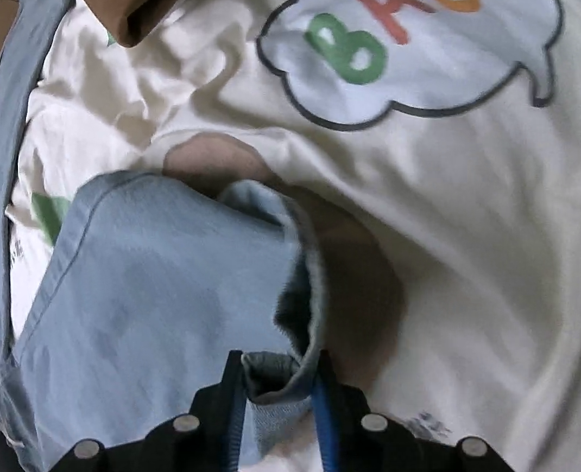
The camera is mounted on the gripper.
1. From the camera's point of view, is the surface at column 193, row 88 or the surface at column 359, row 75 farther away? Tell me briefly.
The surface at column 193, row 88 is further.
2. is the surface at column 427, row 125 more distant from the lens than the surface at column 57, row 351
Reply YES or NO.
NO
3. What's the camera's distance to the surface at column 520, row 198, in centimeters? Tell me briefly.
The surface at column 520, row 198 sits about 13.4 cm away.
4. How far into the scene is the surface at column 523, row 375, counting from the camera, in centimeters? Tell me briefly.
Depth: 13.8 cm.
